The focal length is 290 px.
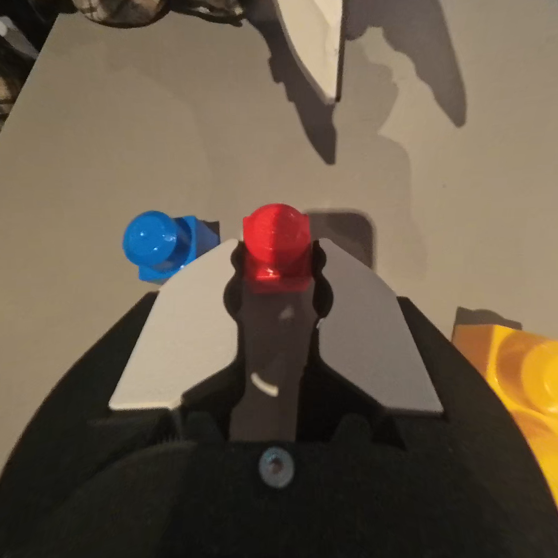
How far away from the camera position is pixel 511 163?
0.556 feet

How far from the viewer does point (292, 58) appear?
0.201 m

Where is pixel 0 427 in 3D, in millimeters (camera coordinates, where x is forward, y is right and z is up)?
(188, -174, -92)

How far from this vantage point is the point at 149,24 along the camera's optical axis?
0.735 ft

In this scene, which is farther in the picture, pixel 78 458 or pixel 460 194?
pixel 460 194

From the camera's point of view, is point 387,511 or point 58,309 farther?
point 58,309

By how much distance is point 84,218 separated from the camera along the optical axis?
20.4 centimetres

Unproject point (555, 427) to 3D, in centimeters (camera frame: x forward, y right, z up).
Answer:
(11.5, 10.5, -5.6)

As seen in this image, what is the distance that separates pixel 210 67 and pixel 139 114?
0.063m

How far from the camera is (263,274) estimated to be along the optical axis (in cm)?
12.8

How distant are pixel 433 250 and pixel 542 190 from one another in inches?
2.75

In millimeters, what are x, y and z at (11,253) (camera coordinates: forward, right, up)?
(208, -191, 19)

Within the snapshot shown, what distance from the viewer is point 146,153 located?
0.675 ft

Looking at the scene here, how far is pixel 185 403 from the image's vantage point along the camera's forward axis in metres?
0.064

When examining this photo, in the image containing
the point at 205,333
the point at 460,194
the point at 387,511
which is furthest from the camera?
the point at 460,194

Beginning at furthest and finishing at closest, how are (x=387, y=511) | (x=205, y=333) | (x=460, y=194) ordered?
(x=460, y=194)
(x=205, y=333)
(x=387, y=511)

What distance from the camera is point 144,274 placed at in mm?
149

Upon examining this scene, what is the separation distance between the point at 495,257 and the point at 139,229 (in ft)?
0.613

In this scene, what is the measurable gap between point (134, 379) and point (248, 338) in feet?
0.358

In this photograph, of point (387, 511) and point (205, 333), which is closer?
point (387, 511)

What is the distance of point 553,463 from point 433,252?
10.3 centimetres

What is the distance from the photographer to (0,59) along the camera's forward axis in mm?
268

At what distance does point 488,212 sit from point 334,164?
9.4 centimetres
